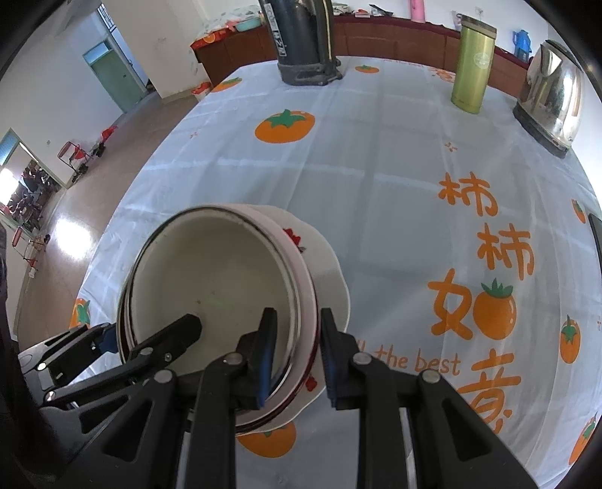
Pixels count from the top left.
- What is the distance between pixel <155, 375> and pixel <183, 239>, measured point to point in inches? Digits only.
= 3.3
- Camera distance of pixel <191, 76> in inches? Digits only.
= 86.3
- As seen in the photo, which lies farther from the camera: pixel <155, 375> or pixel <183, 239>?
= pixel <183, 239>
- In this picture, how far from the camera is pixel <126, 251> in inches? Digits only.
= 10.5
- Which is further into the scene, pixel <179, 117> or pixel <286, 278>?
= pixel <179, 117>
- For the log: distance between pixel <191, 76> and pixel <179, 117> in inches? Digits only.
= 27.1
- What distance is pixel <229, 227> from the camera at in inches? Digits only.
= 4.7
